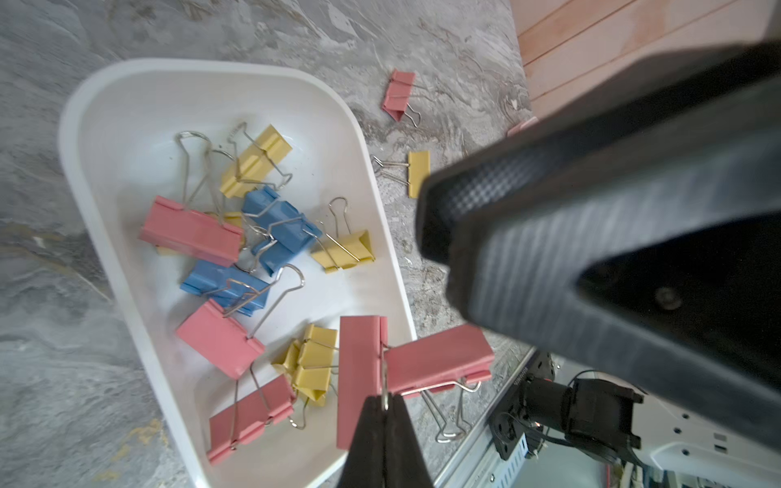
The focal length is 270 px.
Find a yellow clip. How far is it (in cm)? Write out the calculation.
Location: (275, 148)
Edges: (224, 194), (282, 136)
Size in pixels = sqrt((282 - 224)^2 + (194 - 136)^2) = 82 px
Physical size: about 5.5 cm
Depth = focal length * physical size / size in pixels = 270 * 5.5 / 82 = 18.1 cm
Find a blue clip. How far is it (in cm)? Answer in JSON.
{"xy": [210, 277], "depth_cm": 17.8}
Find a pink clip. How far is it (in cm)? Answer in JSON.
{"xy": [185, 231], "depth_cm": 16.7}
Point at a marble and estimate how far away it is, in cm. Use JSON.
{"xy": [82, 424], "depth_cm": 15.8}
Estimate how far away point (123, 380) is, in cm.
17.0
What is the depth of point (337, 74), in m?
0.27
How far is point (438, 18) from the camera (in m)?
0.38
